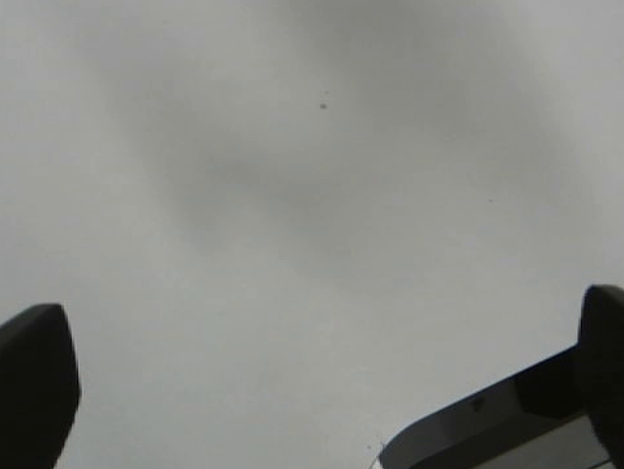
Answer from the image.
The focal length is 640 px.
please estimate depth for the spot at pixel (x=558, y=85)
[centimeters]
About 26 centimeters.
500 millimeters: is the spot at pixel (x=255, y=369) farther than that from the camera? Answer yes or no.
no
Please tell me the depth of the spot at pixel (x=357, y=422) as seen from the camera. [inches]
The depth is 11 inches.
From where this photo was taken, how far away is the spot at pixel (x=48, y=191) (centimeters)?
It's about 27 centimeters away.
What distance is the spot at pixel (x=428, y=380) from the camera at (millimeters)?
Somewhere near 285 millimeters.
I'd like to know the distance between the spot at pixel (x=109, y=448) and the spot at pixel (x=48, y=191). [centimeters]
About 11 centimeters, straight-line.
